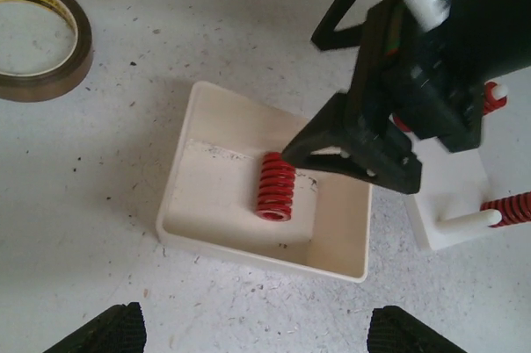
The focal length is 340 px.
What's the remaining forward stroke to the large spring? About 0.185m
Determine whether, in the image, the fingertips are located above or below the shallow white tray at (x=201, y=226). Below
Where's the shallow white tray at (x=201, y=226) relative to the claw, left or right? Left
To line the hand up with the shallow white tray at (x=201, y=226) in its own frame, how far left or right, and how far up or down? 0.048m to the left, then 0.063m down
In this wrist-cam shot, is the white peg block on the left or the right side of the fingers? Right
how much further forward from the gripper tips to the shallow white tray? About 0.171m
